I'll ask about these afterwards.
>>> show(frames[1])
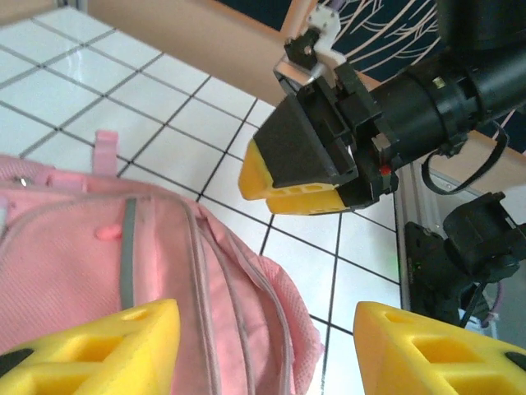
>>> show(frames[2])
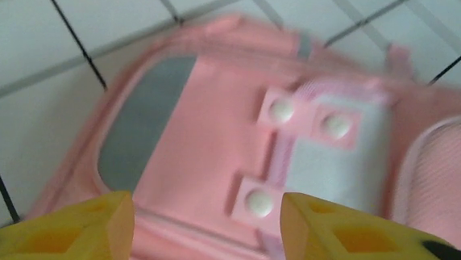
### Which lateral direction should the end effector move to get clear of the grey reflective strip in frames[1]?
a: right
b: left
a: right

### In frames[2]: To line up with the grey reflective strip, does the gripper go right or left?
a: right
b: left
b: left

